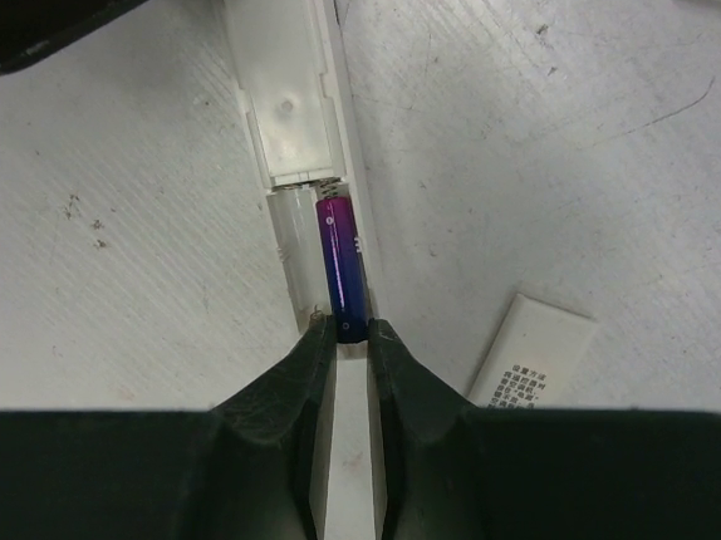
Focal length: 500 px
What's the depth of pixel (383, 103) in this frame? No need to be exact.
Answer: 15 centimetres
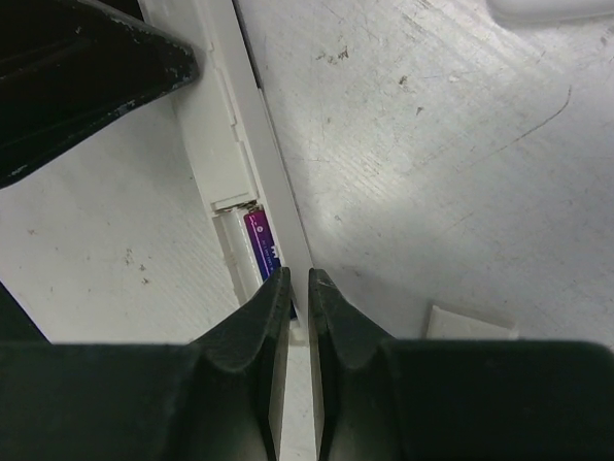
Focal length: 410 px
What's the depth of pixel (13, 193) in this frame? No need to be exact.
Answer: 25 centimetres
